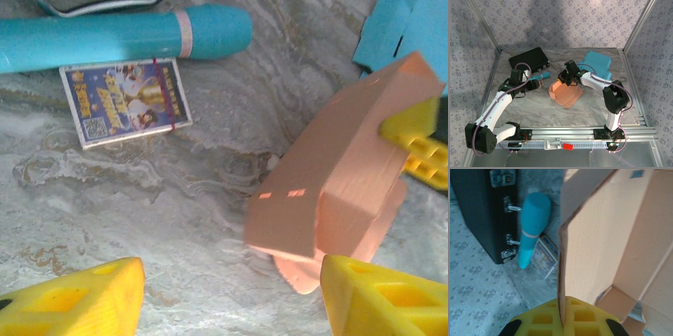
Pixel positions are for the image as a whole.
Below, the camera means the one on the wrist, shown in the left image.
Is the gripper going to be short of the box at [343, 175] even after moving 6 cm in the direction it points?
yes

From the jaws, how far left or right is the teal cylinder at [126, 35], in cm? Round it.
Looks like 8 cm to the left.

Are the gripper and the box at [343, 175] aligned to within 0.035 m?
no

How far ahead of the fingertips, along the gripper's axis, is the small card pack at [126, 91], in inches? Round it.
6 in forward.

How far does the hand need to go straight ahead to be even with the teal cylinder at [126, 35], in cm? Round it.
Around 15 cm to go.

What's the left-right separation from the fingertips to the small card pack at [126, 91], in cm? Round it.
Close to 8 cm to the left.

